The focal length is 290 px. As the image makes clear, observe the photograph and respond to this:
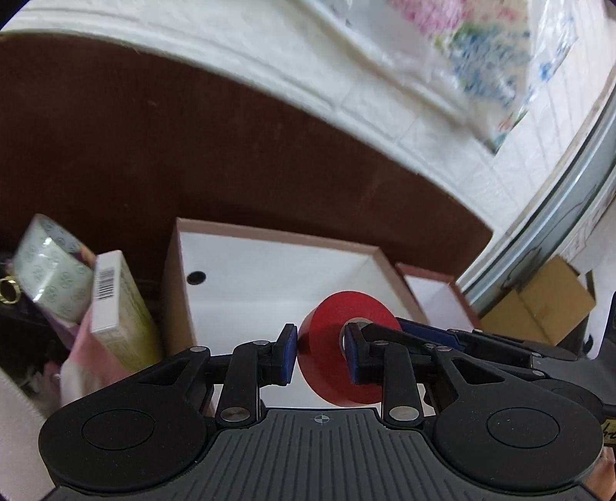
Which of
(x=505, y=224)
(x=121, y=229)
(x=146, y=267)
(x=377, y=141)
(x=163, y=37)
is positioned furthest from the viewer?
(x=505, y=224)

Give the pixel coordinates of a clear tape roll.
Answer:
(49,265)

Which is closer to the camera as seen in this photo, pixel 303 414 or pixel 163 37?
pixel 303 414

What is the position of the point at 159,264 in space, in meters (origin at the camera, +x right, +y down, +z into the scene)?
(-0.171, 0.003, 0.275)

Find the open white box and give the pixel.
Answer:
(270,250)

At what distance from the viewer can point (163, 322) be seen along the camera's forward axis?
0.830 ft

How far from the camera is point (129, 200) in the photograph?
213 millimetres

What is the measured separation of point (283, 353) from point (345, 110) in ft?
0.845

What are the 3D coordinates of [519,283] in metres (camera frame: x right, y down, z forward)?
(0.995, 0.107, 1.174)

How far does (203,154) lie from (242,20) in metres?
0.121

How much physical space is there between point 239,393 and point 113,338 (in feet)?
0.438

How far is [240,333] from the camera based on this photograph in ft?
1.068

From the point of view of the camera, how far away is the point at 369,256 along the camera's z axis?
39.6cm

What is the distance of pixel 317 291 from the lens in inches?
16.37

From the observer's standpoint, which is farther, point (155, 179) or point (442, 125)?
point (442, 125)

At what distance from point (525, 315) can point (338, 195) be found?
1.240m

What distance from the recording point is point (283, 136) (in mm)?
238

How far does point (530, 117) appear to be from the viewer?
39.7cm

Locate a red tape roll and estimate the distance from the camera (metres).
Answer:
(327, 346), 0.149 metres

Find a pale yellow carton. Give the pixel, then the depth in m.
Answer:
(116,305), 0.148 m

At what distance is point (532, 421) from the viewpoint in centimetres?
4.5
